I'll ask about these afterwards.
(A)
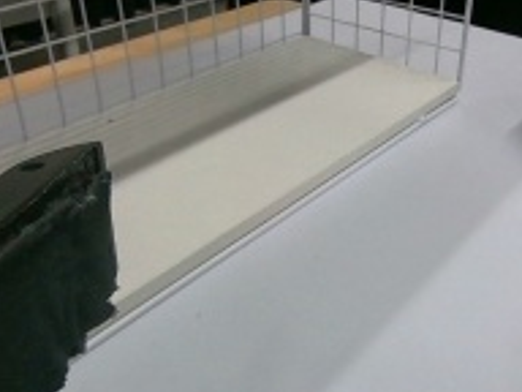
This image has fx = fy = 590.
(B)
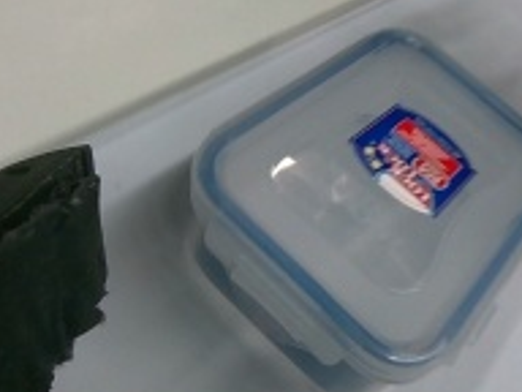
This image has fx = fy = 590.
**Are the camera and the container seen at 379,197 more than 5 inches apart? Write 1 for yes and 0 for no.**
1

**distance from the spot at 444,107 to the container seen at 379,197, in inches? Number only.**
2.2

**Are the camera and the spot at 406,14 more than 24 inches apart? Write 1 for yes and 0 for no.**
0

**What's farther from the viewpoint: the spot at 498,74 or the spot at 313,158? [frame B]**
spot at 498,74

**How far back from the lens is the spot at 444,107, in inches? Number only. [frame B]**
8.2

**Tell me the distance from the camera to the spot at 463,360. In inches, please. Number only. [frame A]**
9.2

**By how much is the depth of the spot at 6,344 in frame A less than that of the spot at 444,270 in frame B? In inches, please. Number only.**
3.7

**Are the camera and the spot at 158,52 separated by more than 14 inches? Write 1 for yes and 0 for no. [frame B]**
0

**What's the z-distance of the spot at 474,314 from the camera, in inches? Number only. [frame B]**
6.5

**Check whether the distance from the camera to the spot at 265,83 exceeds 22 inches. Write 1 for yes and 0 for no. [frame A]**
0

